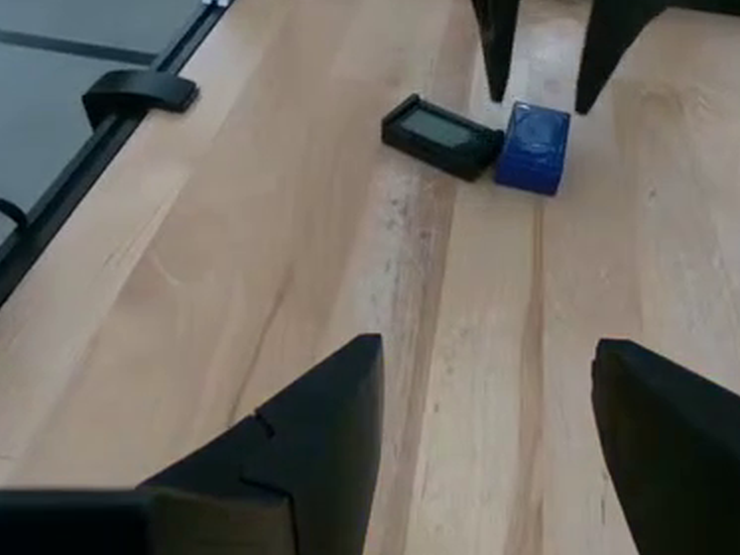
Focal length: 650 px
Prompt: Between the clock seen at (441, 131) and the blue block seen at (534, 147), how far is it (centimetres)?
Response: 5.3 centimetres

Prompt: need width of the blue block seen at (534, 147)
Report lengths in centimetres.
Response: 3.3 centimetres

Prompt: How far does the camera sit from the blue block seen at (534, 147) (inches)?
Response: 13.8 inches

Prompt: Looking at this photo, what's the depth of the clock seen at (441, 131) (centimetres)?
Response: 36.2 centimetres

